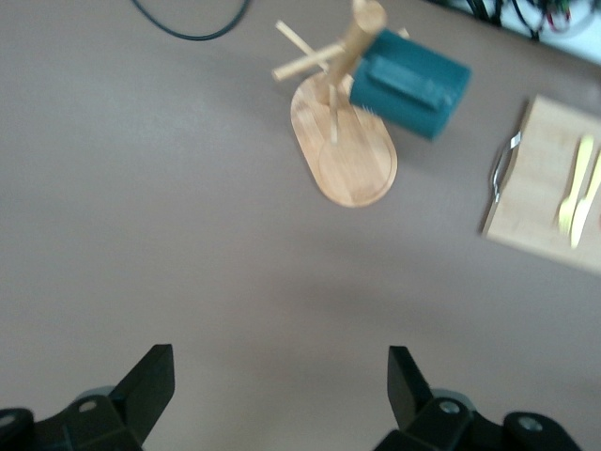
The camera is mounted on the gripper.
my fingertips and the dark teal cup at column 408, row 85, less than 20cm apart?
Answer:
Nope
